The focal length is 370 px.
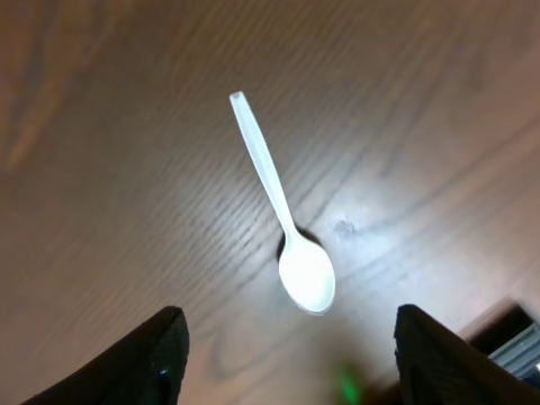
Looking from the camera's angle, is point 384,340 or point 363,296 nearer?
point 363,296

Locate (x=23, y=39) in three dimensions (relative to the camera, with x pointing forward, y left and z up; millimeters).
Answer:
(184, 122, 81)

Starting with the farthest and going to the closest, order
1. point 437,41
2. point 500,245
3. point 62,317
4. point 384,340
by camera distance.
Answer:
point 384,340 > point 500,245 > point 62,317 > point 437,41

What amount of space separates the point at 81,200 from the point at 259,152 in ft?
0.370

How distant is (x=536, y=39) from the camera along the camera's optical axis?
0.213 meters

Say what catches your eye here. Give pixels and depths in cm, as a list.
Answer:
- lone white spoon (282, 219): 25.1 cm

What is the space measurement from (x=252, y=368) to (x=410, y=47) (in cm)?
27.6

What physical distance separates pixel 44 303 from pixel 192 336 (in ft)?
0.354

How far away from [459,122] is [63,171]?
0.247 metres

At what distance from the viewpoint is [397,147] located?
236 millimetres

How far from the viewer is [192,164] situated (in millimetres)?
225

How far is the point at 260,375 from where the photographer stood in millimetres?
324

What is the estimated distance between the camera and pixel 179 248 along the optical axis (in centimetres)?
25.2

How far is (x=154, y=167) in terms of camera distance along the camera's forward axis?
223mm

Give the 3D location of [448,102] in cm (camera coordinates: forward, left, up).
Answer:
(22.5, -11.3, 6.3)

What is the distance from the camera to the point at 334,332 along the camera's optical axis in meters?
0.310

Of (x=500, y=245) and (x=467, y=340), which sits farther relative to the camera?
(x=467, y=340)

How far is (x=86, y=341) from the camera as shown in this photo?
0.280m
